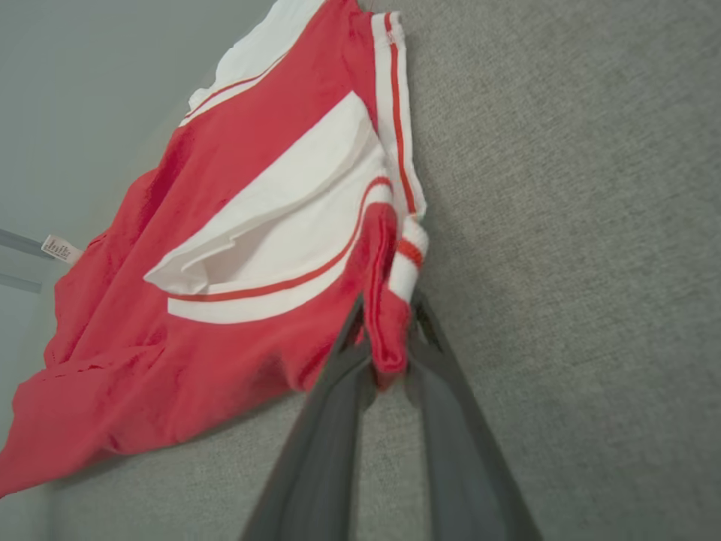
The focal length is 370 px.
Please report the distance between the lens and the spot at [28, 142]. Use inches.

30.5

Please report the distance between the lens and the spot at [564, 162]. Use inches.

4.3

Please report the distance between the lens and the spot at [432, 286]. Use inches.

5.0

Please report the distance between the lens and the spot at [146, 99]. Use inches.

28.8

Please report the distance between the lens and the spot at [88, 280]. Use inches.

12.1

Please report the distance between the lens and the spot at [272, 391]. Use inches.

6.2

